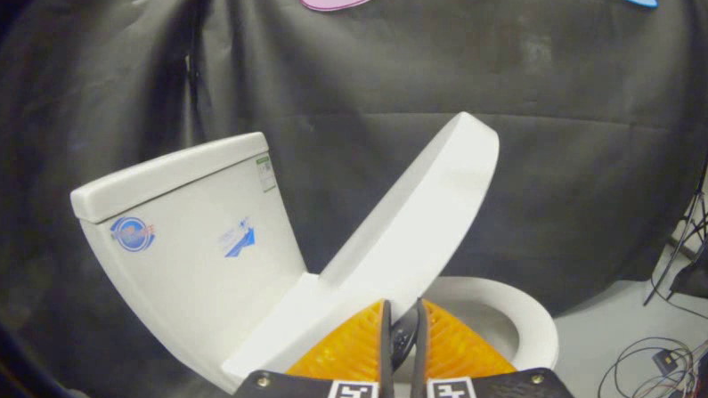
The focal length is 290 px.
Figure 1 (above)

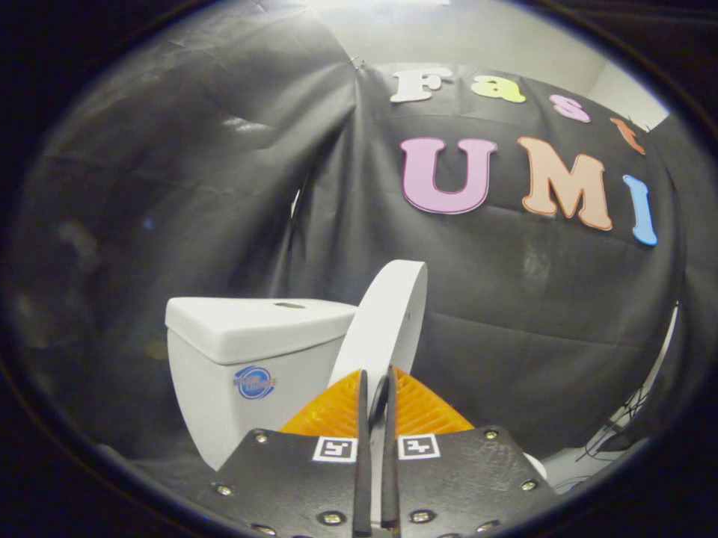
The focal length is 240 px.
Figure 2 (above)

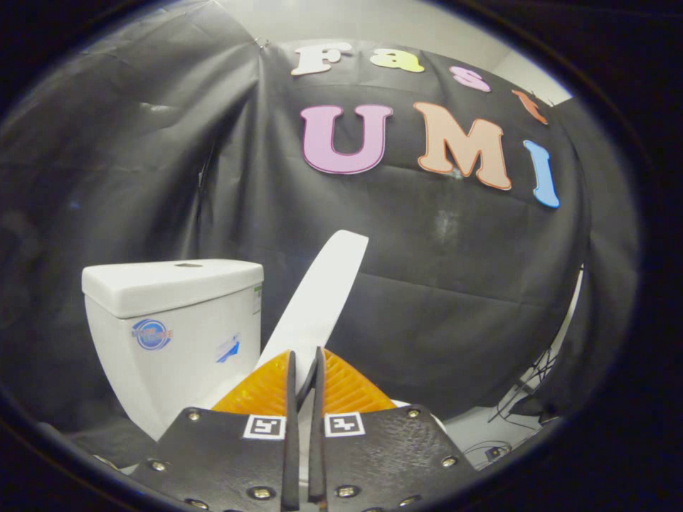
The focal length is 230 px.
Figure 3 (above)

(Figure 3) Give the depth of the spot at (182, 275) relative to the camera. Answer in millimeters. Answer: That's 251 mm.
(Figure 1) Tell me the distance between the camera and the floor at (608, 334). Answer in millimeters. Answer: About 546 mm from the camera.
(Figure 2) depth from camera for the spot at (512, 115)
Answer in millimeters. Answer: Roughly 655 mm.
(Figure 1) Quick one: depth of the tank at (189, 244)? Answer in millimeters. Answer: I'd estimate 365 mm.
